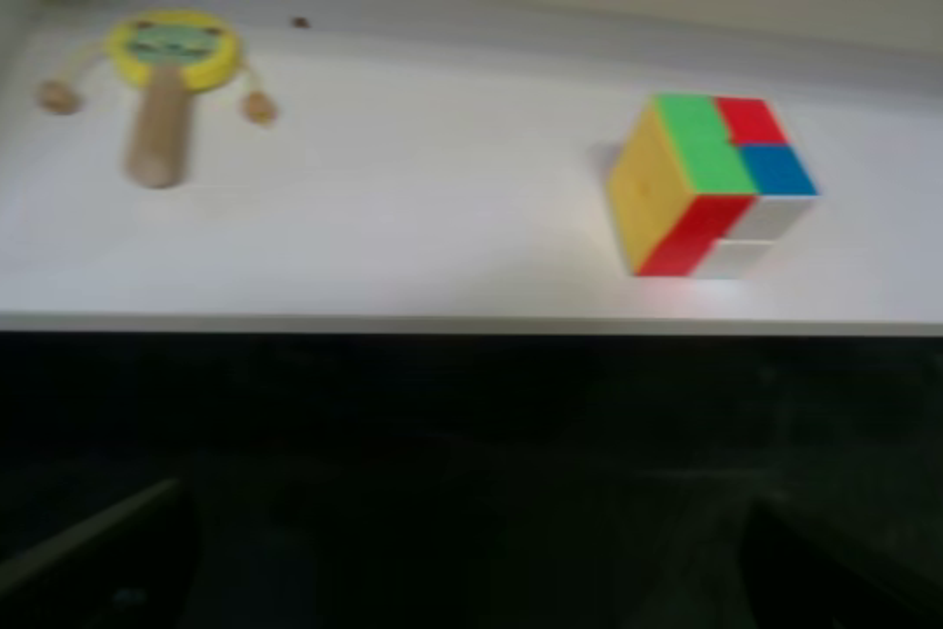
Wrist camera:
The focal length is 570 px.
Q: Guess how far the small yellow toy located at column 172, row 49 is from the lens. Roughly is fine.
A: I'd estimate 269 millimeters.
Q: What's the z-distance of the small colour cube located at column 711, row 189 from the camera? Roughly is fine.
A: Maybe 206 millimeters.
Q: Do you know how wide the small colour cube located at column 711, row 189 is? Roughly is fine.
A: It's about 83 millimeters across.
